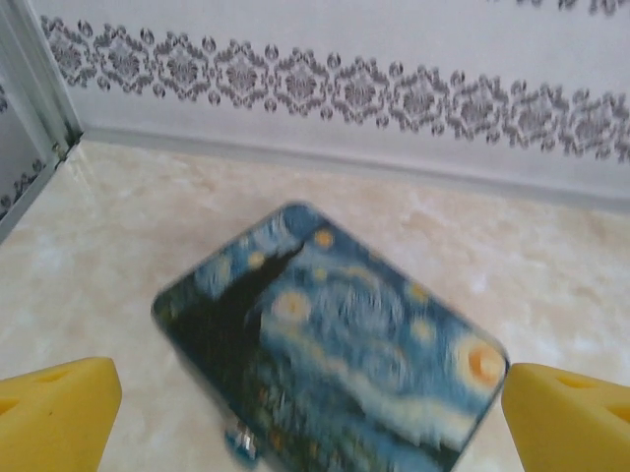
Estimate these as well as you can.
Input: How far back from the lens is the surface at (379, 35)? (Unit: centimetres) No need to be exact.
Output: 35 cm
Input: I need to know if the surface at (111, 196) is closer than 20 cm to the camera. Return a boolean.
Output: False
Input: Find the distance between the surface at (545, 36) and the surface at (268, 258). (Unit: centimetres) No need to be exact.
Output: 31 cm
